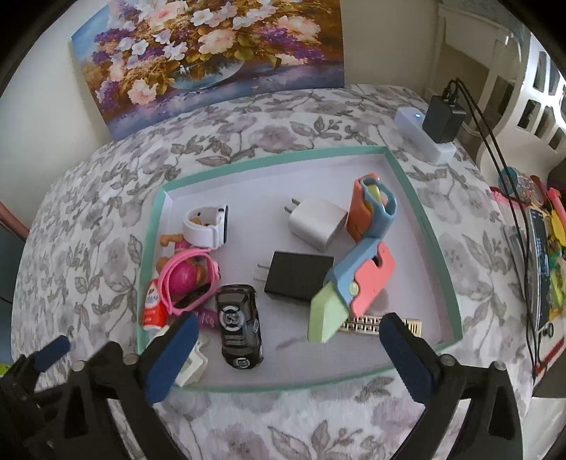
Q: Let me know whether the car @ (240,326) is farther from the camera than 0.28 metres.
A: no
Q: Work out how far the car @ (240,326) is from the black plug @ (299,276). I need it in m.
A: 0.060 metres
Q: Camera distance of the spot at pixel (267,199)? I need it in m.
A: 0.241 metres
